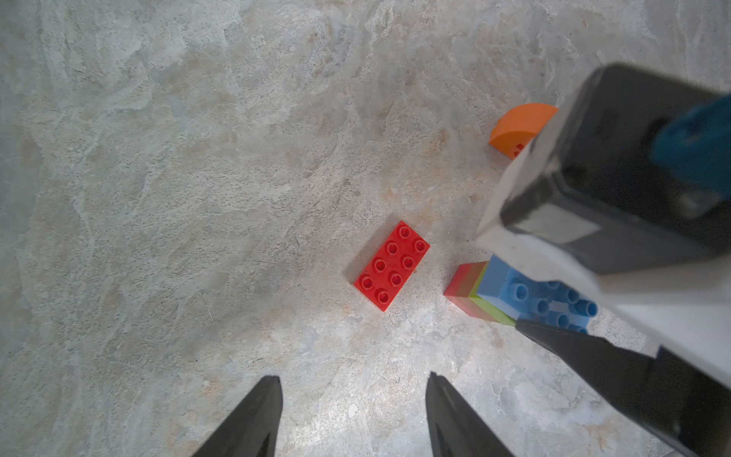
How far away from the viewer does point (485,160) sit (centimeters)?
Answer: ~24.0 centimeters
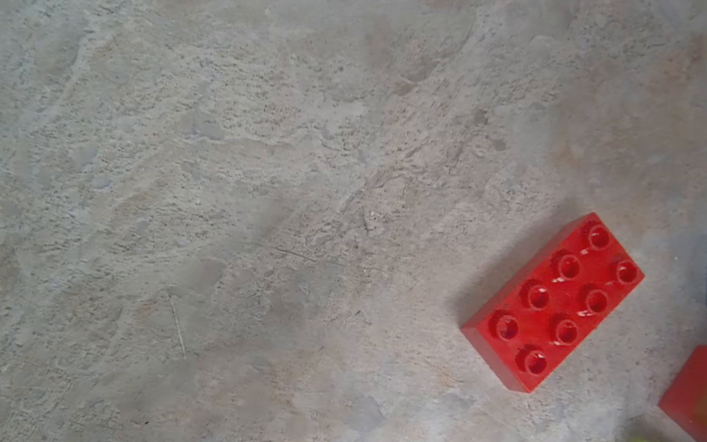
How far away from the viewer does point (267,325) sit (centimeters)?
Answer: ~18.5 centimeters
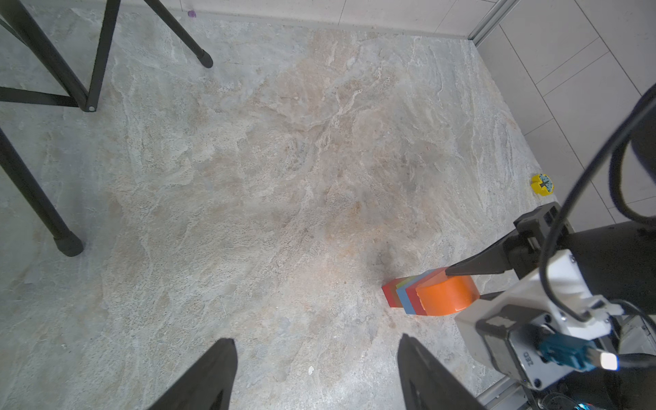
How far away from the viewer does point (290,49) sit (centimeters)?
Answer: ~43.8 centimeters
